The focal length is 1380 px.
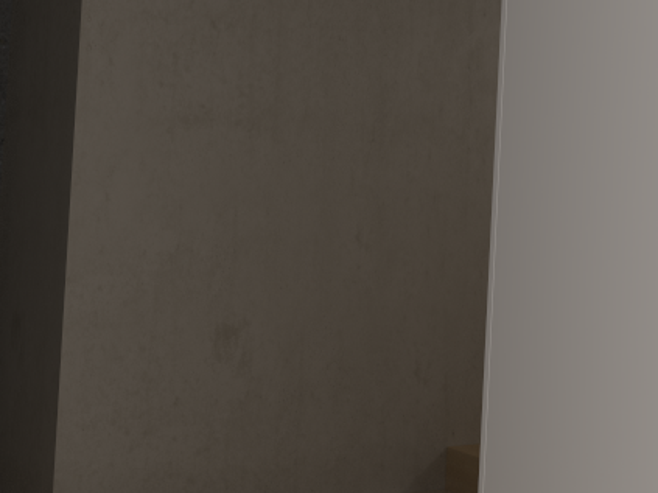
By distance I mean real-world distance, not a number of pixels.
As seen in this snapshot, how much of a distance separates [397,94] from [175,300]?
49.7 inches

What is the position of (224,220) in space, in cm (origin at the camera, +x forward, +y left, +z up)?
(538, 39, 10)

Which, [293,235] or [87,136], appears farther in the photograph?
[293,235]

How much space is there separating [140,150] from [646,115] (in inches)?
113

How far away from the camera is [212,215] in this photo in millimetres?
5348

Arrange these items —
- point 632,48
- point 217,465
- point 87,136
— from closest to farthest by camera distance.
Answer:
point 632,48, point 87,136, point 217,465

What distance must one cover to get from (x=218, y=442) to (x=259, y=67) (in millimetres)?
1446

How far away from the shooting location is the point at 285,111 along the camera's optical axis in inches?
215

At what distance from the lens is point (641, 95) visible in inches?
104

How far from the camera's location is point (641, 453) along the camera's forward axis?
2634 mm

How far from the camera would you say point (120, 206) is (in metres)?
5.17

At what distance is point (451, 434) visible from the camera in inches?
236

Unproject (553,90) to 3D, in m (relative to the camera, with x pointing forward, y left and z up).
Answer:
(2.87, -0.47, 0.33)

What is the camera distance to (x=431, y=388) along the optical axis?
5919mm

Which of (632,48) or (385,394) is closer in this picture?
(632,48)

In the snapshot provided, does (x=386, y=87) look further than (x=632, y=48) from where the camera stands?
Yes

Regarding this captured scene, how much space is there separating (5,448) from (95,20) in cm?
172

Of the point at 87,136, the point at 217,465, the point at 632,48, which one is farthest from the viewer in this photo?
the point at 217,465

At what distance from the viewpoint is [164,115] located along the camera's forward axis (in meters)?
5.22

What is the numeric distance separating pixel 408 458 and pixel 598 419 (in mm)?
3188

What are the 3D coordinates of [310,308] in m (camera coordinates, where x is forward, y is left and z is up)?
(5.59, 0.07, -0.24)

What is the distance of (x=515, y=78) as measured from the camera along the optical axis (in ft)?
9.79

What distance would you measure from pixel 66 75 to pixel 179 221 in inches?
26.7
